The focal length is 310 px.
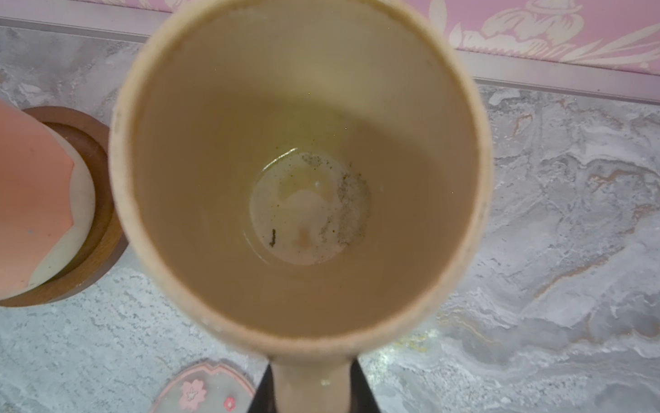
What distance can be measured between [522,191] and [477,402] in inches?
4.88

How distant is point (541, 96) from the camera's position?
22.1cm

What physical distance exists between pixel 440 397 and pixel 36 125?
0.247 m

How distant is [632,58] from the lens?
23.9cm

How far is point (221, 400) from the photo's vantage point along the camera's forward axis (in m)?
0.171

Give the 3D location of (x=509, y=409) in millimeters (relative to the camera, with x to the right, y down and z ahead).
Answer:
(102, 108, 186)

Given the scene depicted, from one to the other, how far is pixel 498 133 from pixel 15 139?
26.0cm

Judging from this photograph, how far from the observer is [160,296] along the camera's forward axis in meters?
0.176

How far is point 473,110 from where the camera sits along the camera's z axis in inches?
2.72

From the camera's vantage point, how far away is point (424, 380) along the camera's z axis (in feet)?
0.602

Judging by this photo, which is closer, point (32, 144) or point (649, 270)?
point (32, 144)

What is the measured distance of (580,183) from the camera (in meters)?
0.214

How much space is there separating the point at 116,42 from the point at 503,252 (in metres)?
0.287

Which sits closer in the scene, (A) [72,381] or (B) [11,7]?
(A) [72,381]

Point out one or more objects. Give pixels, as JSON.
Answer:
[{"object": "rounded beige ceramic mug", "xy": [300, 158]}]

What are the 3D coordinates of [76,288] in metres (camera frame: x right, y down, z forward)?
(-0.141, 0.042, 0.164)

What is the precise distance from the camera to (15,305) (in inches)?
6.22

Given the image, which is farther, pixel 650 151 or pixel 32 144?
pixel 650 151
